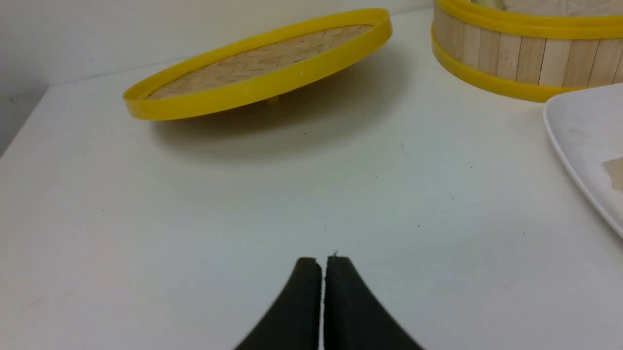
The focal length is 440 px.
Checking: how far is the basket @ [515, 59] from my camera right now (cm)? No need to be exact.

37

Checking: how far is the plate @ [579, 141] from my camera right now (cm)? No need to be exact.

33

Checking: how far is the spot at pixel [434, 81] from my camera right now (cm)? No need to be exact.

43

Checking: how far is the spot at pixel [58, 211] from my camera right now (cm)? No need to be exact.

36

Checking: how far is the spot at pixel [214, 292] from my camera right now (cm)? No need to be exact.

28

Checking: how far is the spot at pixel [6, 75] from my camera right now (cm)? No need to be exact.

54

